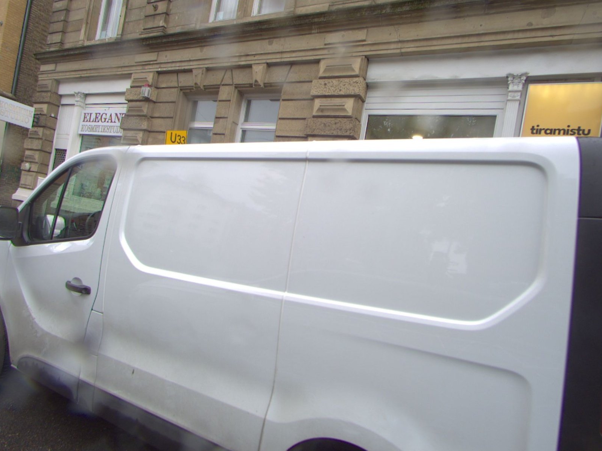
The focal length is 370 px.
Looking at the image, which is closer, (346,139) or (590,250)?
(590,250)

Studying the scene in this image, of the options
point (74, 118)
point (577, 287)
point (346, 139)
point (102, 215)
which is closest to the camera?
point (577, 287)

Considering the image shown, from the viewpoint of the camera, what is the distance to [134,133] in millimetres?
9077

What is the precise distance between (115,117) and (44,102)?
3.07 meters

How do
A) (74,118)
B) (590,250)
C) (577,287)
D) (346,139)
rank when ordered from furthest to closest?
1. (74,118)
2. (346,139)
3. (590,250)
4. (577,287)

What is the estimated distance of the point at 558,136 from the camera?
1.19 m

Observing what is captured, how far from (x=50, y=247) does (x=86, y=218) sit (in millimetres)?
518

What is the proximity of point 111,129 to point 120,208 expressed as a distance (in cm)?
891

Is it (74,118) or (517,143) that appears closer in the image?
(517,143)

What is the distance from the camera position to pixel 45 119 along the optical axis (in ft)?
35.9

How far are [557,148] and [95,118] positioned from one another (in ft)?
37.5

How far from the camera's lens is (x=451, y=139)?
126 centimetres

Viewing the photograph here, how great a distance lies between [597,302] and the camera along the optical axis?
1.11m

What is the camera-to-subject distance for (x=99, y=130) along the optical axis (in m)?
10.1

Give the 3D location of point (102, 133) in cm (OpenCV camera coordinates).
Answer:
(-534, -236, 1000)

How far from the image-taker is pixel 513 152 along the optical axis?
45.0 inches

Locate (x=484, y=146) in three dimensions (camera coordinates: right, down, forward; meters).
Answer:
(0.58, -0.24, 1.18)

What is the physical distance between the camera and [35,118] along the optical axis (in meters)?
11.0

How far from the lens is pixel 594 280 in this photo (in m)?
1.10

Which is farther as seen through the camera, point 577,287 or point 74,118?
point 74,118

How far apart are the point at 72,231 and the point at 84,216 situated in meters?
0.29

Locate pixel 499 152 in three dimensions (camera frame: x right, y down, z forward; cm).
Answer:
(62, -22, 116)

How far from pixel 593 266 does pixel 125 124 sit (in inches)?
393
